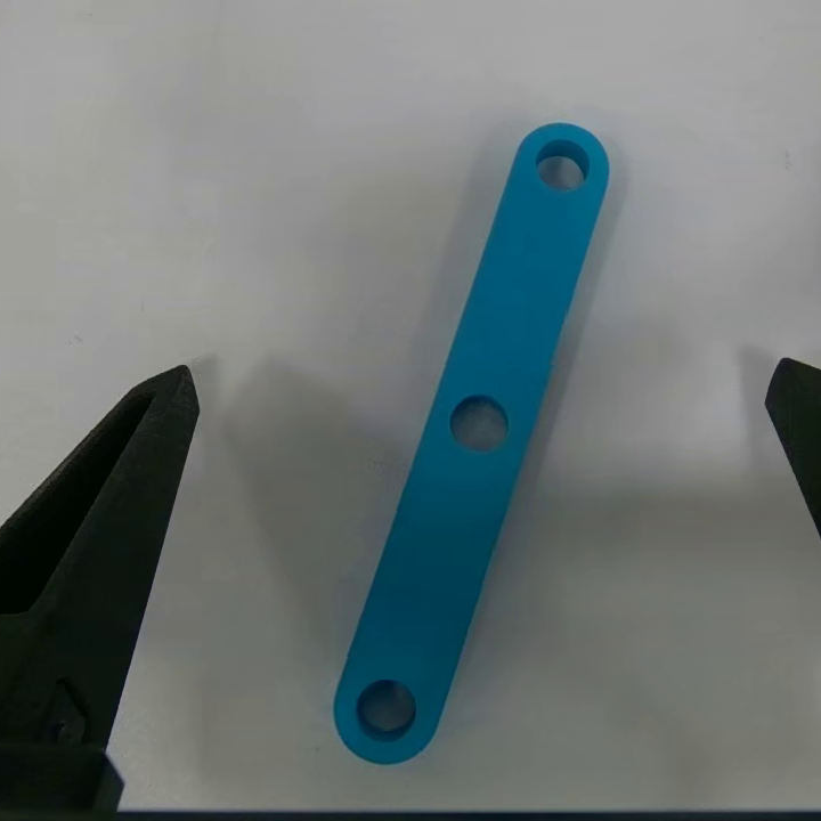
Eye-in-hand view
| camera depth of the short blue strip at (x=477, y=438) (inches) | 5 |
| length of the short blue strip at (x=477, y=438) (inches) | 5 |
